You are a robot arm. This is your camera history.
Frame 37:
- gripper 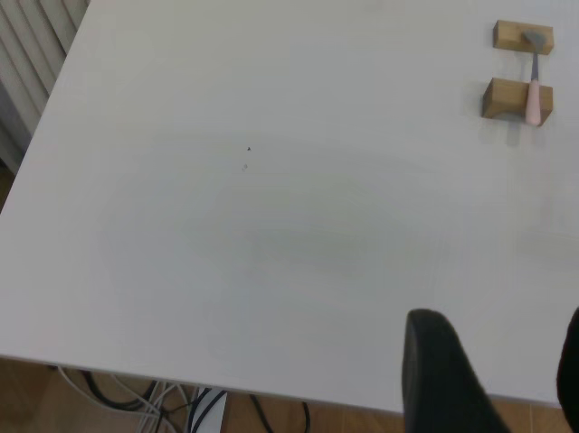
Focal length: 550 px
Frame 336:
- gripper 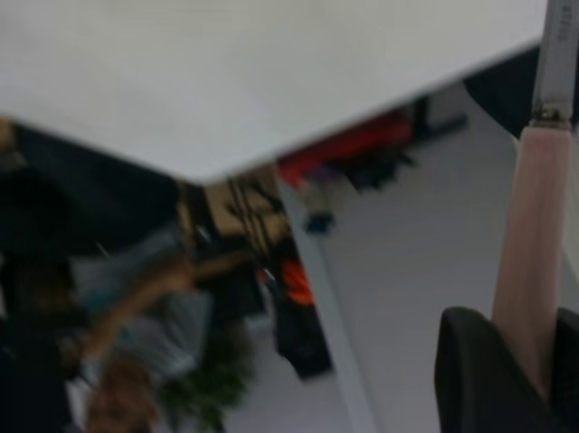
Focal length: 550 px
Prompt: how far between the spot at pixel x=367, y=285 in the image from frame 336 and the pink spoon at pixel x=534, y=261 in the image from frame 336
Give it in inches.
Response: roughly 60.0 inches

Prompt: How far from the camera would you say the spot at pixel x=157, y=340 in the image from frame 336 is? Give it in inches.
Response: roughly 64.1 inches

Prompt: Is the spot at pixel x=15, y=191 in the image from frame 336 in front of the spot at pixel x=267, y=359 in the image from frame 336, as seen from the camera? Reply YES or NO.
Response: YES

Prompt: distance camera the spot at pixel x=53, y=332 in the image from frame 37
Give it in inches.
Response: roughly 18.6 inches

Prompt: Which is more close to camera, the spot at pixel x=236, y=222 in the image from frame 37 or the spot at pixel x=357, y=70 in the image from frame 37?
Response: the spot at pixel x=236, y=222 in the image from frame 37

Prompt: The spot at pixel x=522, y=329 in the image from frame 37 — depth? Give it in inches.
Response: roughly 18.9 inches

